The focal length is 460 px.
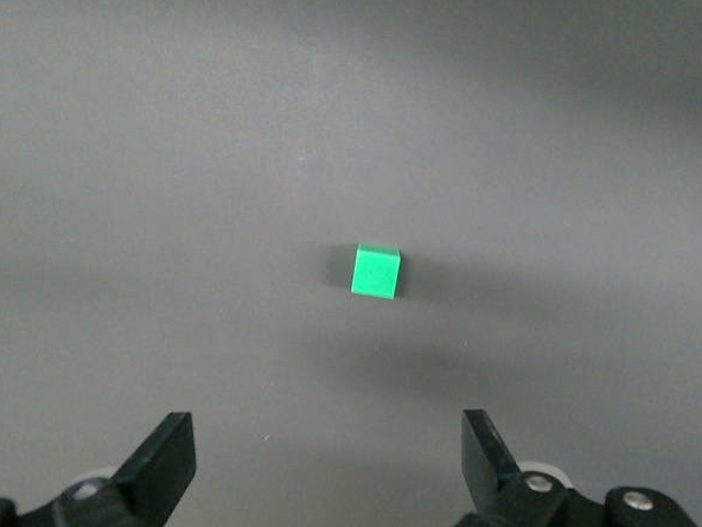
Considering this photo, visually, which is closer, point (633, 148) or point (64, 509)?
point (64, 509)

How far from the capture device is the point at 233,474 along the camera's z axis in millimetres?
449

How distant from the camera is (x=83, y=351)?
0.433 m

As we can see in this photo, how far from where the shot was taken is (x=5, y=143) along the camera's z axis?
400 millimetres

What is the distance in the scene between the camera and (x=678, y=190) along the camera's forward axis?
37.4cm

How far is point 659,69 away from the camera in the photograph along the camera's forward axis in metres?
0.357

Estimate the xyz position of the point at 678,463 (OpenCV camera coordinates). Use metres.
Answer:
(0.306, 0.187, 0.419)

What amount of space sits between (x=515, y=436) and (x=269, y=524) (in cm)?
25.8

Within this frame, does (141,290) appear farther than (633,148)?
Yes

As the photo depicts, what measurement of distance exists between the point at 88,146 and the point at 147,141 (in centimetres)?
5.3

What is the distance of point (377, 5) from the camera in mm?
362

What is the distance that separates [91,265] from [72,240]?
27 millimetres

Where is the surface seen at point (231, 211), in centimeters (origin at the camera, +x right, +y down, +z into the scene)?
(-10.3, -4.5, 40.0)

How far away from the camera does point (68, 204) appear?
0.407 m

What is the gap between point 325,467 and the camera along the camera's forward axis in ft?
1.449

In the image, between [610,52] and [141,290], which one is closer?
[610,52]

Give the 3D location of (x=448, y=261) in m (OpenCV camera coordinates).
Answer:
(0.085, -0.001, 0.397)

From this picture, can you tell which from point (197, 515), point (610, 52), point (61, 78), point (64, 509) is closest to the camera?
point (64, 509)

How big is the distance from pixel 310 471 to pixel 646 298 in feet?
1.138

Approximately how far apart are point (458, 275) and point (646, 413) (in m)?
0.218

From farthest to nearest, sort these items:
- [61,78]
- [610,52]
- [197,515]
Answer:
[197,515] > [61,78] > [610,52]

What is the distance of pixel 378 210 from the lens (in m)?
0.393

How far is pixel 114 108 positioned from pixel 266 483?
0.371m
